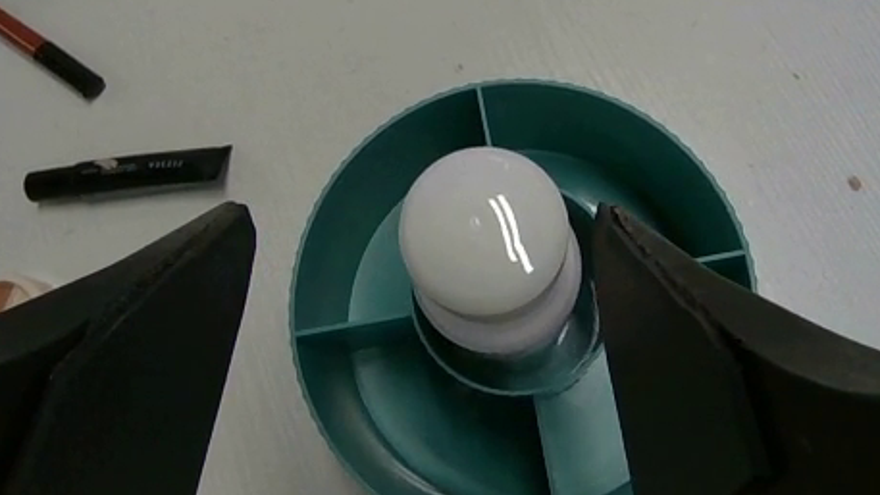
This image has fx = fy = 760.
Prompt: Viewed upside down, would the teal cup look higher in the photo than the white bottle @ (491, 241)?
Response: yes

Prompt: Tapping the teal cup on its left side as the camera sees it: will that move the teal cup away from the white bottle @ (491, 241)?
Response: no

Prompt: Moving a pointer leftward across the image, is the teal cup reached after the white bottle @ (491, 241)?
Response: yes

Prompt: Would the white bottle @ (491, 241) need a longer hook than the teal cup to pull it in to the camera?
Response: no

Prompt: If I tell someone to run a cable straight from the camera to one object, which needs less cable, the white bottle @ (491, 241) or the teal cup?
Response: the white bottle

